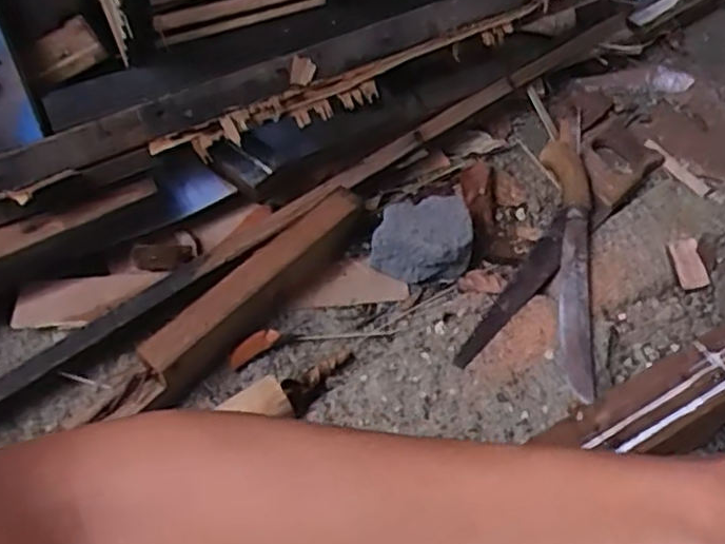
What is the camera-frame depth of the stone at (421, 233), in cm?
82.8
